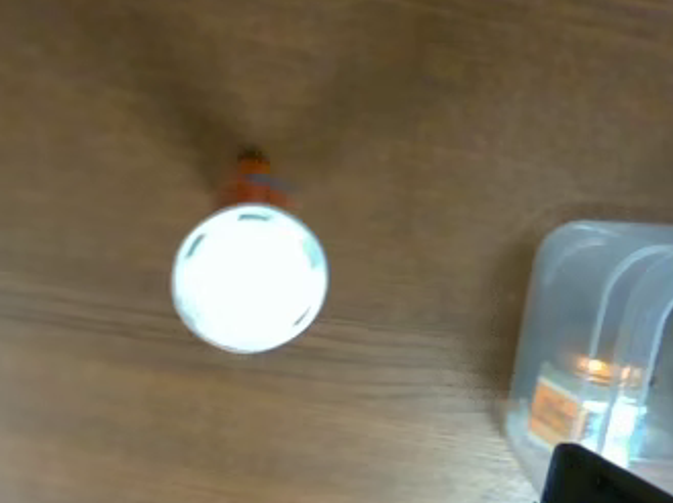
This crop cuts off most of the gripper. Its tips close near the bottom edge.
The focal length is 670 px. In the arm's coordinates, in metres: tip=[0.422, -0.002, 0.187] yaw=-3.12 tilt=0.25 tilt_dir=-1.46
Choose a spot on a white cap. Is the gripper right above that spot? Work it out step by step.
White cap: at (248, 264)
Where the gripper would land: (240, 344)
Gap right in the picture ~ 0.001 m
Gap up in the picture ~ 0.019 m
Picture right, in the arm's axes = (cos(yaw), sin(yaw)) = (cos(-3.12), sin(-3.12)) = (-1.000, -0.022)
Picture up, in the arm's axes = (-sin(yaw), cos(yaw)) = (0.022, -1.000)
Move = gap right * picture right + gap up * picture up = 0.001 * (-1.000, -0.022) + 0.019 * (0.022, -1.000) = (-0.001, -0.019) m
Target = tip + move = (0.422, -0.002) + (-0.001, -0.019) = (0.421, -0.021) m
Distance to move = sqrt((-0.001)**2 + (-0.019)**2) = 0.019 m
Lined up (within 0.02 m)? 0.019 < 0.02, so yes
